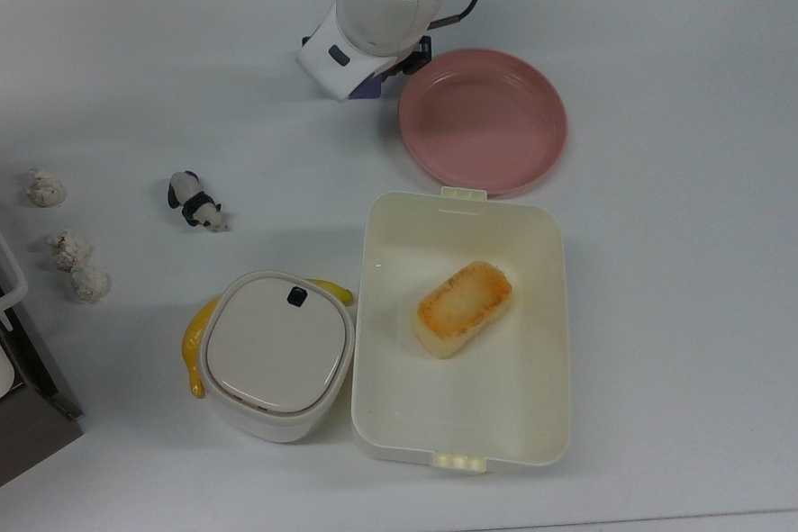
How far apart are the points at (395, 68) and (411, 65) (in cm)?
2.7
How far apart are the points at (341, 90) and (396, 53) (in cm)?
6.1
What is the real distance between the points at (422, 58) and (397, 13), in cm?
23.5
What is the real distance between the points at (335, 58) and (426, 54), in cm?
15.7
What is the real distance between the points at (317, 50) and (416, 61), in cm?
16.4
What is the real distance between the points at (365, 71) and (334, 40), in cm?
4.1
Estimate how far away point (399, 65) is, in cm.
91.3
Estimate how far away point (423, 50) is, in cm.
86.4
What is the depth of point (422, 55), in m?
0.865
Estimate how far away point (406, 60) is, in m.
0.911
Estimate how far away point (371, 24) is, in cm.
66.9
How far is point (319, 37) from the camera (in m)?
0.749
